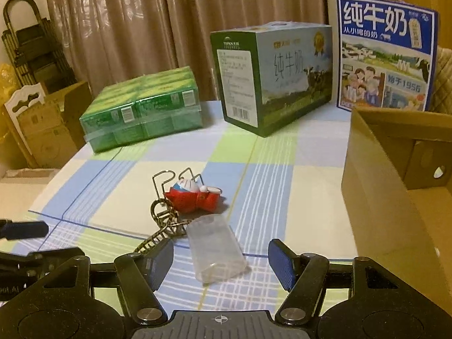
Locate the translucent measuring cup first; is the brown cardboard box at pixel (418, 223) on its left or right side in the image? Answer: right
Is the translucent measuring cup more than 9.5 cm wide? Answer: Nope.
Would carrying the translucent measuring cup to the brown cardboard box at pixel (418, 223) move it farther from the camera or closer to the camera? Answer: closer
